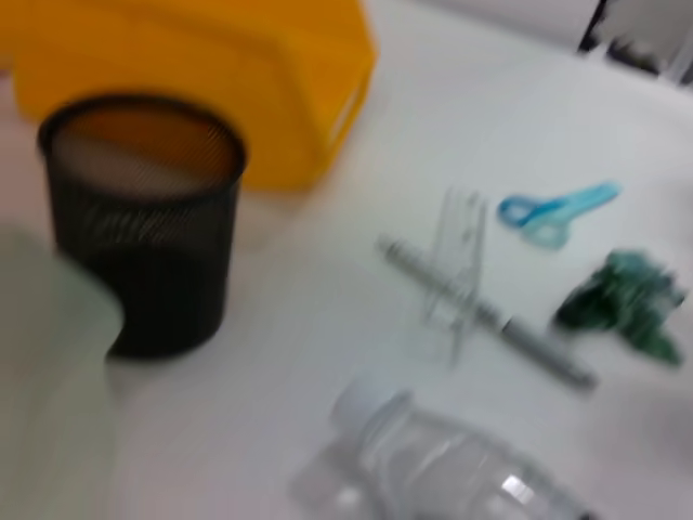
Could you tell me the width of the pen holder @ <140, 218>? Just about 7.5 cm.
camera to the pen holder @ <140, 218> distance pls It's 25.6 cm away.
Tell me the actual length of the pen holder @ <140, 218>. 12.1 cm or so.
